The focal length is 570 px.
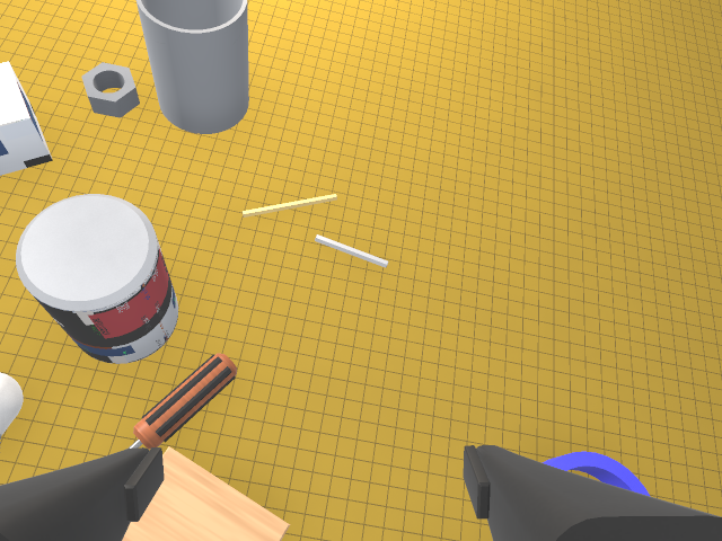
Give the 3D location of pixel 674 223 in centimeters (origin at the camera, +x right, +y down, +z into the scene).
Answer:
(29.6, -4.4, 53.8)

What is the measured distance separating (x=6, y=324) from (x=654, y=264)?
0.528 meters

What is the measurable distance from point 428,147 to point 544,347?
0.208m

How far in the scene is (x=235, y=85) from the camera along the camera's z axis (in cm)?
46.1

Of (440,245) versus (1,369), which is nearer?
(1,369)

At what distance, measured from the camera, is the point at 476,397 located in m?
0.433

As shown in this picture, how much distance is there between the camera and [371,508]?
0.387 m

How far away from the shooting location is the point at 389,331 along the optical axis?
0.444m

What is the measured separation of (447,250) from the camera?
484 mm

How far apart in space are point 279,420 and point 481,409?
0.151 metres

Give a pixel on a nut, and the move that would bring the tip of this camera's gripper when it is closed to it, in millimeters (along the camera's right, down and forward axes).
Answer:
(111, 80), offset (-205, -206, 366)

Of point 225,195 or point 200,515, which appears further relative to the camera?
point 225,195

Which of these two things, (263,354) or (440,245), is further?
(440,245)

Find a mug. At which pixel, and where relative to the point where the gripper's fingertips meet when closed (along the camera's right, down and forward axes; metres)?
[199,61], offset (-0.109, -0.196, 0.295)

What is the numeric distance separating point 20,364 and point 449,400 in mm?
303

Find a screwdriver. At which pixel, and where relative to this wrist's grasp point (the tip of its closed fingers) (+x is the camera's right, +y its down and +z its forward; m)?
(184, 401), offset (-0.106, 0.045, 0.251)

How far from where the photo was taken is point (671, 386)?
18.28 inches

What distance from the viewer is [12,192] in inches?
17.39

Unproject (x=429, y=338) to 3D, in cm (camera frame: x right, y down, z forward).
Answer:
(5.4, 5.4, 44.7)

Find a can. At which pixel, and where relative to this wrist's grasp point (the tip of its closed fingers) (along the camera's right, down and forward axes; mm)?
(100, 276), offset (-132, -39, 186)

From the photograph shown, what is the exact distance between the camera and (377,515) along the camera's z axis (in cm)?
38.5

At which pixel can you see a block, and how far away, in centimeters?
(202,510), 30.6 centimeters
